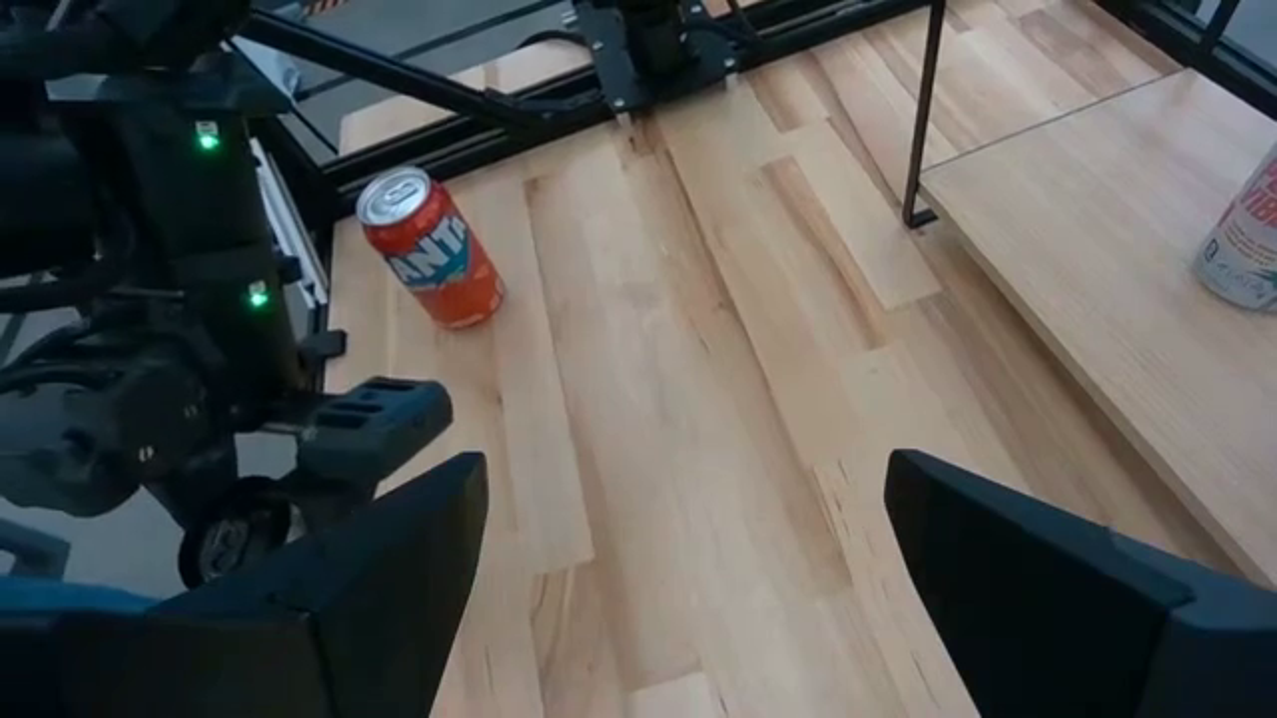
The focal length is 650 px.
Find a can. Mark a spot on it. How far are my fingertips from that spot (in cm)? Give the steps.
Where the fingertips would meet: at (698, 472), depth ≈ 10.9 cm
Can: at (420, 232), depth ≈ 43.7 cm
Forward = object depth - fingertip depth = 43.7 - 10.9 = 32.8 cm
Right of the fingertips ≈ -15.7 cm
Down from the fingertips ≈ -10.7 cm
Straight-line distance = √(forward² + right² + down²) = √(32.8² + (-15.7)² + (-10.7)²) = 37.9 cm
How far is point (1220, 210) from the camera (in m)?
0.371
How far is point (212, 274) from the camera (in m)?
0.236
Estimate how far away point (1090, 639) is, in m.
0.066
